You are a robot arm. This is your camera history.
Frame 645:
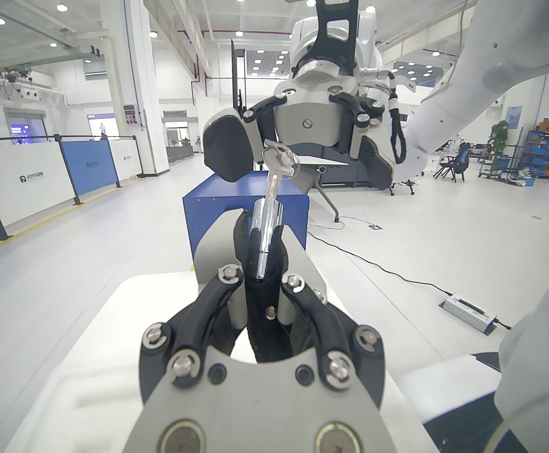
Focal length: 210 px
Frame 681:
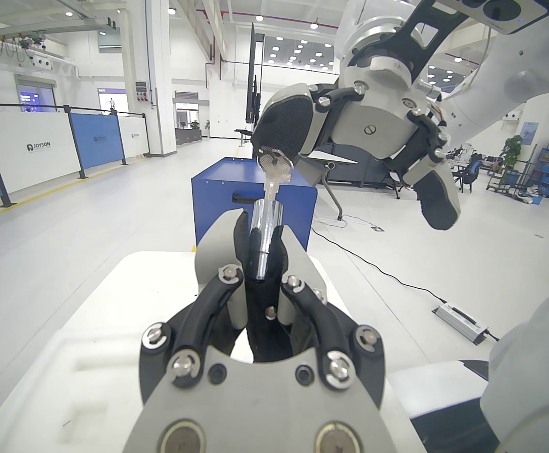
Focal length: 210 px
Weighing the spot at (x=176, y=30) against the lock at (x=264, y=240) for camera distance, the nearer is the lock at (x=264, y=240).
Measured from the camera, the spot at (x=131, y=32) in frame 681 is 388 cm away.
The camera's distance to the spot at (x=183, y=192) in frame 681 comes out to 311 cm.
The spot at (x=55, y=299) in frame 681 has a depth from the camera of 113 cm.
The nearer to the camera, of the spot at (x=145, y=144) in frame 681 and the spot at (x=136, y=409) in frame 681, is the spot at (x=136, y=409) in frame 681.
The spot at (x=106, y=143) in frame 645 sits 428 cm from the camera.
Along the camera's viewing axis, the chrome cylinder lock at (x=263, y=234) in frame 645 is 12 cm out.
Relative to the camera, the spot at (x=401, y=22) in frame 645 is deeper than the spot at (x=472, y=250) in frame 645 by 240 cm.
